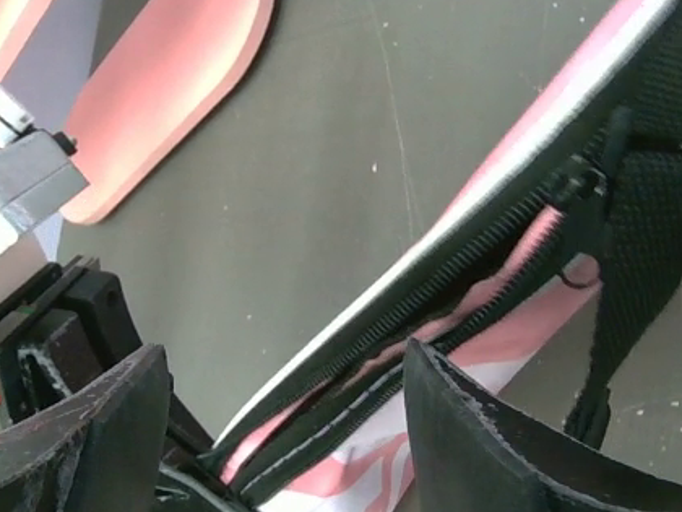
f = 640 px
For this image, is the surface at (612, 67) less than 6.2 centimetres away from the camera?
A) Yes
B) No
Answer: B)
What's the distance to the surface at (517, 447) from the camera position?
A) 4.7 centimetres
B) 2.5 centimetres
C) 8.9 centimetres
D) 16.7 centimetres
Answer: C)
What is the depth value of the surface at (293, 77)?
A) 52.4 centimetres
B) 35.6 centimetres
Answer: A)
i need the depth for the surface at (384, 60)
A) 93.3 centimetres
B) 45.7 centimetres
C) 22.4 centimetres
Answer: B)
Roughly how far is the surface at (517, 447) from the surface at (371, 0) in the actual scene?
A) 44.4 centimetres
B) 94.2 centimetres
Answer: A)
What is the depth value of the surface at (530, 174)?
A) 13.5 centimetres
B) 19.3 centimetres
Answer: A)
